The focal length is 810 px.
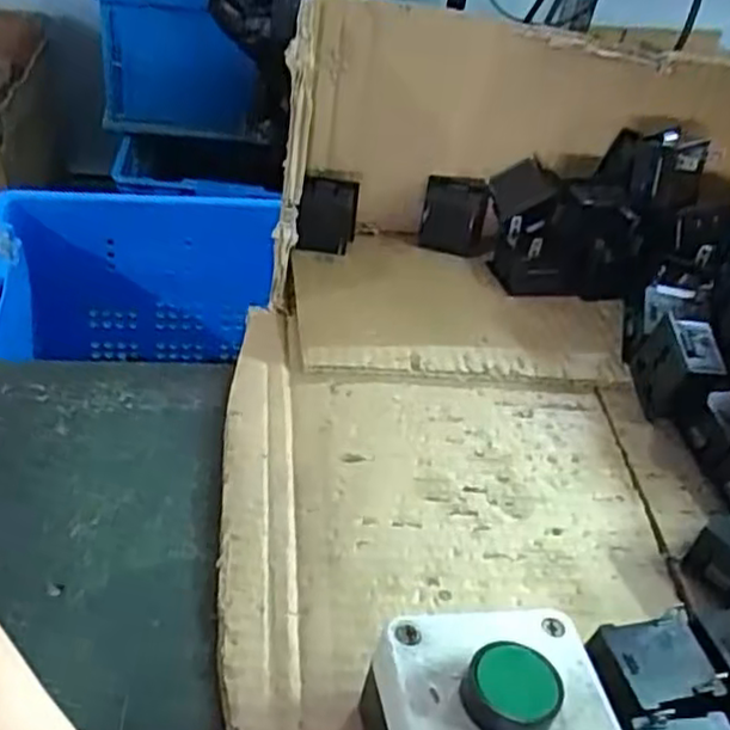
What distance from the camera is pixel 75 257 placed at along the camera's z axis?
0.852 metres

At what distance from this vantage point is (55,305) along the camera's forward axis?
0.882 m

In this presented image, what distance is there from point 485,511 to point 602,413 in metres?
0.104

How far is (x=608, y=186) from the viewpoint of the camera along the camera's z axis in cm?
50.5

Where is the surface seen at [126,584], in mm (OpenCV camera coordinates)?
(-97, 89, 316)

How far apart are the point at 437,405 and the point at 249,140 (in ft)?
3.958

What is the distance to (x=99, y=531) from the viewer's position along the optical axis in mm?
334

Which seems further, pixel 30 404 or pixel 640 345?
pixel 640 345

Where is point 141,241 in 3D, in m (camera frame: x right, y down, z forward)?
(-0.236, -0.128, 0.851)

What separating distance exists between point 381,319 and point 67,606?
0.824 ft

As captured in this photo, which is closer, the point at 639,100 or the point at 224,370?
the point at 224,370

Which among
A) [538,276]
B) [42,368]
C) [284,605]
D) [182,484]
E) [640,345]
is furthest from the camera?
[538,276]

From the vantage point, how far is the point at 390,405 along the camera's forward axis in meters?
0.414

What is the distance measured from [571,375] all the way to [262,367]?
0.169 metres

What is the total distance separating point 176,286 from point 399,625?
2.229ft

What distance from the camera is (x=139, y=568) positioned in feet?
1.063

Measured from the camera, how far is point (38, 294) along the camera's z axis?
877 millimetres

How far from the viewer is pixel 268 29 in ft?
4.220

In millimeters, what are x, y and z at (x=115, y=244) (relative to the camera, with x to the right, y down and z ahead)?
(-263, -126, 849)

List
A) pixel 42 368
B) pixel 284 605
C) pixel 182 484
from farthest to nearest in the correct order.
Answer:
pixel 42 368 > pixel 182 484 > pixel 284 605

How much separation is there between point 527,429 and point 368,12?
10.03 inches

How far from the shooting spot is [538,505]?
0.382m

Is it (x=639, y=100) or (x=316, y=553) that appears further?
(x=639, y=100)
